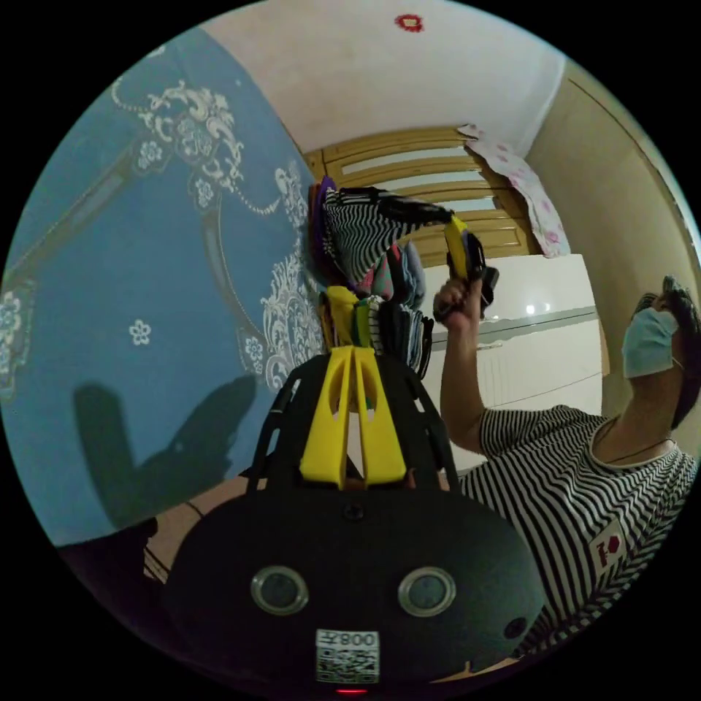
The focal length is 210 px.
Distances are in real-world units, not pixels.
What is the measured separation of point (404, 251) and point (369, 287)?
0.369 metres

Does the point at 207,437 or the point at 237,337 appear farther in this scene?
the point at 237,337

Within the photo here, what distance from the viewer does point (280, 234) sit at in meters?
0.435

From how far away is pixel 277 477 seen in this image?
6.0 centimetres

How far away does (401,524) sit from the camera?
4.3 cm

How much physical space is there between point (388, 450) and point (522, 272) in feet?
6.323

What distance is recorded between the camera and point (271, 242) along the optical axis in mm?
392

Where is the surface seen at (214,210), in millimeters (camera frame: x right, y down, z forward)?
(-215, -228, 228)

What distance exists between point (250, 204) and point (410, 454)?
1.594 ft

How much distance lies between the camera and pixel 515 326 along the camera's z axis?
1279 mm

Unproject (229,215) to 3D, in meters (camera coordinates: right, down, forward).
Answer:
(-0.209, -0.242, 0.263)

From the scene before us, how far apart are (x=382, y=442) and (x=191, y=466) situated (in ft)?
0.736

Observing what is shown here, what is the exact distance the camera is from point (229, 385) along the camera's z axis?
247 mm

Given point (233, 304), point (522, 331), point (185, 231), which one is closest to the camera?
point (185, 231)

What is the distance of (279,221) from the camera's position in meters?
0.431

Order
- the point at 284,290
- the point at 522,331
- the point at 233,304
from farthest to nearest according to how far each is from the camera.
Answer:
1. the point at 522,331
2. the point at 284,290
3. the point at 233,304

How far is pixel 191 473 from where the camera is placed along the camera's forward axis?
16.0 cm

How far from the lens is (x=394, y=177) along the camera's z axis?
4.991ft

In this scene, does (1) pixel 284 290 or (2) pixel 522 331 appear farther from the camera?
(2) pixel 522 331

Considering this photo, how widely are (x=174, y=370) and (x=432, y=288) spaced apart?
1.562 m

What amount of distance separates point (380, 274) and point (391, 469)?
3.753 ft

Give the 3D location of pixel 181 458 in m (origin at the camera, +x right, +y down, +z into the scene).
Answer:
(-0.179, 0.106, 0.154)

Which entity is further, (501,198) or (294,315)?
(501,198)
